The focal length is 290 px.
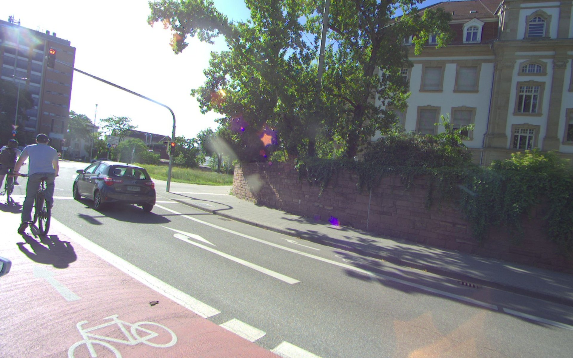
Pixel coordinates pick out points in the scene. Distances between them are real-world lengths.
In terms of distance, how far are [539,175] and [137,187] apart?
11878 millimetres

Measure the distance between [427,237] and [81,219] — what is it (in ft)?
33.6

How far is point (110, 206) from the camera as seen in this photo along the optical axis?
32.8 ft

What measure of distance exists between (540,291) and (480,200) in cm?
318

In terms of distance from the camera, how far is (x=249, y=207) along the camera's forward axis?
49.3 feet

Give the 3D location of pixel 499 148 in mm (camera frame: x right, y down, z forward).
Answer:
(18655, -3310, 26001)

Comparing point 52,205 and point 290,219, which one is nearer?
point 52,205

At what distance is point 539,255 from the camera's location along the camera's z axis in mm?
8163

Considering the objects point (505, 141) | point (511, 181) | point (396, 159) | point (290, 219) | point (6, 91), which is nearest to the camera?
point (511, 181)

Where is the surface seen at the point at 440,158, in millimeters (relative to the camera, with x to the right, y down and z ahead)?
(5672, -1003, 10911)

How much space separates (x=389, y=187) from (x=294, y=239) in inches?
165

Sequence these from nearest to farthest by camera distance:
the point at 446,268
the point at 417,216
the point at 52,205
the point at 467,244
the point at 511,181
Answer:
the point at 52,205 < the point at 446,268 < the point at 511,181 < the point at 467,244 < the point at 417,216

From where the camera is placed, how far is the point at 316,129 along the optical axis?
1540cm

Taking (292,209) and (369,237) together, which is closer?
(369,237)

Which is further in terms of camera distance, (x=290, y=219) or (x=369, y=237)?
(x=290, y=219)

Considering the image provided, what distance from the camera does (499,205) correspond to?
8523 mm

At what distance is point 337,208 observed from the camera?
12217mm

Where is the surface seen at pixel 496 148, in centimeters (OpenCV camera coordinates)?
(1847, -333, 2608)

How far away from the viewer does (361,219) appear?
11.4 meters

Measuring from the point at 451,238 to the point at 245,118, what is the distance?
12.5 metres

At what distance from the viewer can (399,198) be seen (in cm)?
1042

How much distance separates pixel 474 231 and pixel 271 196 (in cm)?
968

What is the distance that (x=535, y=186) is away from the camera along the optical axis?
26.7ft
